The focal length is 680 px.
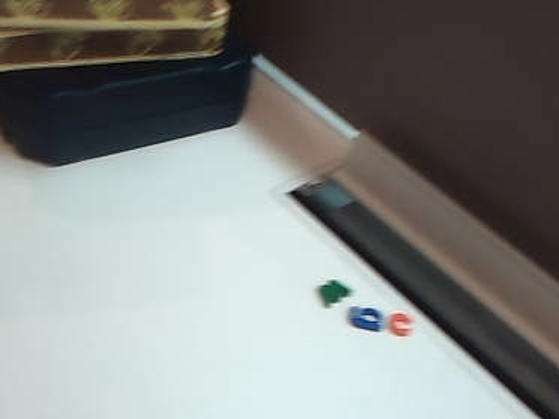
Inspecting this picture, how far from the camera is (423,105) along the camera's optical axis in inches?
29.15

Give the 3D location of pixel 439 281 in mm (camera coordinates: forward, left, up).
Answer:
(707, -166, -75)

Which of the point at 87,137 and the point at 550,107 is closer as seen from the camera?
the point at 550,107

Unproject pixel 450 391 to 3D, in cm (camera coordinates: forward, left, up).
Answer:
(61.0, -15.2, -16.2)

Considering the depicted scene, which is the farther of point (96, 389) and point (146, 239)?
point (146, 239)

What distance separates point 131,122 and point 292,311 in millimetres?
264

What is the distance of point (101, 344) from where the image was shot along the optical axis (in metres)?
0.57

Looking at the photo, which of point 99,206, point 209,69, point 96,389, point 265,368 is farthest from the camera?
point 209,69

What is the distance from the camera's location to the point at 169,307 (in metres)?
0.61

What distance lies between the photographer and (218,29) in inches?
28.55

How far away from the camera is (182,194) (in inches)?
28.26

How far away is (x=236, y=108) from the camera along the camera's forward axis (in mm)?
801

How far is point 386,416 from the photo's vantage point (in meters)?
0.58

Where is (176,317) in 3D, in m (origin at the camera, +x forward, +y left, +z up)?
(0.604, 0.091, -0.095)

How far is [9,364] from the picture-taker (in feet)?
1.77

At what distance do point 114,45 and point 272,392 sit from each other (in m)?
0.38

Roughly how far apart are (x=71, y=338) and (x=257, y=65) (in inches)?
19.11

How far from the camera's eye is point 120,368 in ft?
1.83

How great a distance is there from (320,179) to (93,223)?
0.858ft

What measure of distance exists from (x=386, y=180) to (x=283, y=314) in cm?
21.9

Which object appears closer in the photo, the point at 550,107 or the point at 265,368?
the point at 265,368

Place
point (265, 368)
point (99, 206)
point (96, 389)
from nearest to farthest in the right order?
point (96, 389) < point (265, 368) < point (99, 206)

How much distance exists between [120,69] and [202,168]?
13.7cm
